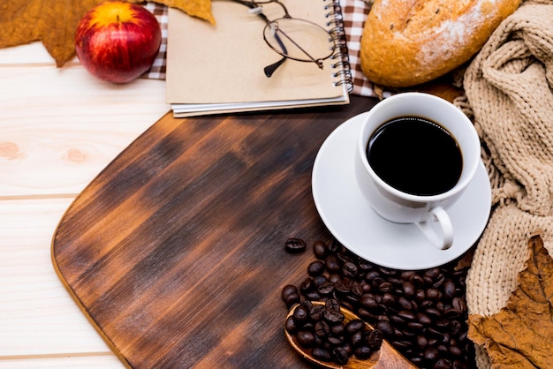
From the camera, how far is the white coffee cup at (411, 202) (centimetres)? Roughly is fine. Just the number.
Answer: 63
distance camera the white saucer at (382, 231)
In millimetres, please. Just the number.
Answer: 694
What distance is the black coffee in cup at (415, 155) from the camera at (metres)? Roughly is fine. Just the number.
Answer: 0.67
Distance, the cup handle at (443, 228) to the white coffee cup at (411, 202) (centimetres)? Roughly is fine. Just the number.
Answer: 3
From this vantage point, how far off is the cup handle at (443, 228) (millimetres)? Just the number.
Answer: 632
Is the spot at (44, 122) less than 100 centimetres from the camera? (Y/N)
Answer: Y.
